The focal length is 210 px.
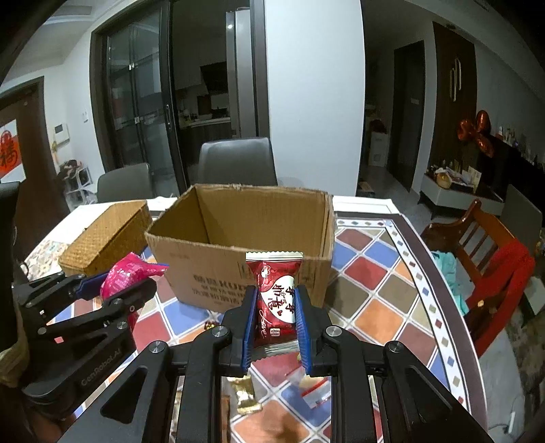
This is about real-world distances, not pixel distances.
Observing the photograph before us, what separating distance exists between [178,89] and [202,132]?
0.979 metres

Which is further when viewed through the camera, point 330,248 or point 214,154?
point 214,154

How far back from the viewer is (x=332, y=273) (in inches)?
14.83

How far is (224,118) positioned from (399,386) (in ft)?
11.685

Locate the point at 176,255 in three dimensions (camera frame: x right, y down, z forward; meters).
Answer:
(-0.121, 0.026, 0.238)

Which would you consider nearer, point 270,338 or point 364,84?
point 270,338

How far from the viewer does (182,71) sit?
8.169ft

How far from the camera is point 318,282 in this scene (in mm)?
210

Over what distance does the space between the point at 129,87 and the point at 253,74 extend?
1090 millimetres

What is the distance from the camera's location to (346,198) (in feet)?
2.041

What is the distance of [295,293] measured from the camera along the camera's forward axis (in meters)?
0.109

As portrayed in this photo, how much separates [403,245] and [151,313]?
54.7 centimetres

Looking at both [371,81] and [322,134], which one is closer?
[322,134]

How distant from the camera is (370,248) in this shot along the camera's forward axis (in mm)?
428

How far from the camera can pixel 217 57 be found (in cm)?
237.0

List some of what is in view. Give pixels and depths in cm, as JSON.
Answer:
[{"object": "gold sweet", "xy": [246, 395], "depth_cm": 20.5}, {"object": "dark red packet", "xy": [276, 300], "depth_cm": 10.7}]

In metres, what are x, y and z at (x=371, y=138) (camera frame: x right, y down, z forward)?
(1.518, -1.533, 2.857)

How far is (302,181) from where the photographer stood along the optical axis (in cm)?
140.1
